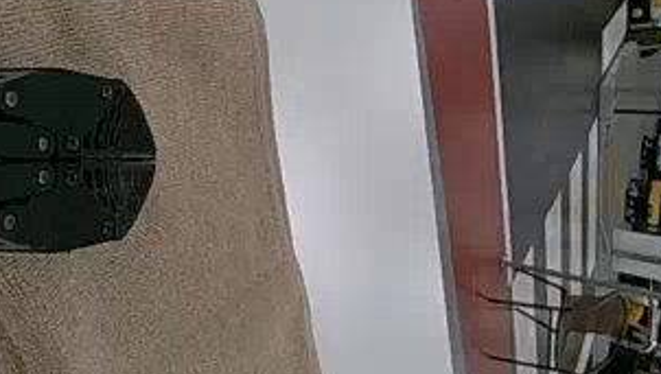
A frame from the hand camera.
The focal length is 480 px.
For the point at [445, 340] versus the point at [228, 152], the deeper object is the point at [445, 340].
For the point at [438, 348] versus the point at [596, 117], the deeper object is the point at [596, 117].
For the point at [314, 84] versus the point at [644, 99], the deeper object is the point at [644, 99].
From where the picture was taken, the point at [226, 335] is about 290 millimeters away.
